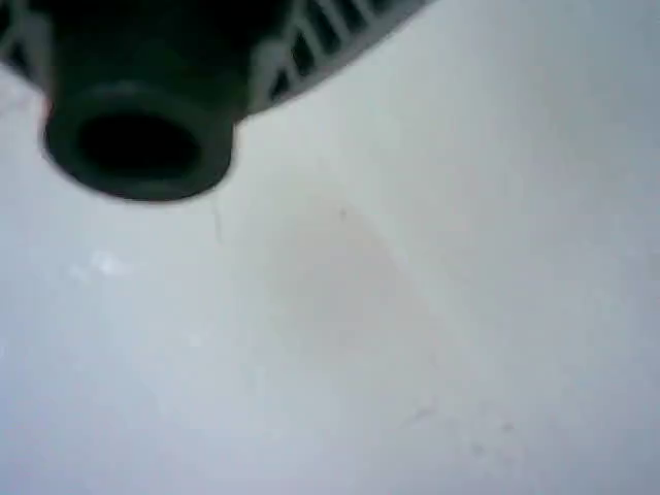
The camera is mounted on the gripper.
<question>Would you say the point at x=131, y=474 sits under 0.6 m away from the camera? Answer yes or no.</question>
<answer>yes</answer>
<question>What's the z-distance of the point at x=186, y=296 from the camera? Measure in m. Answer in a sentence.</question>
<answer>The estimated depth of the point at x=186, y=296 from the camera is 0.248 m.</answer>
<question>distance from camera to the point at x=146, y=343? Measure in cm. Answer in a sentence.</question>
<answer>The point at x=146, y=343 sits 25.4 cm from the camera.</answer>
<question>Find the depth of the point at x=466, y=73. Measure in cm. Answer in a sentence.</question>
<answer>From where the picture was taken, the point at x=466, y=73 is about 21.3 cm away.</answer>
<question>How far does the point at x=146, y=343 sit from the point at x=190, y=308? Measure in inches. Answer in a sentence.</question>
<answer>The distance of the point at x=190, y=308 from the point at x=146, y=343 is about 1.3 in.</answer>
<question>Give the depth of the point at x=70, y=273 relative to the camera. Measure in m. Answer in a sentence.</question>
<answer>In camera coordinates, the point at x=70, y=273 has a depth of 0.257 m.</answer>
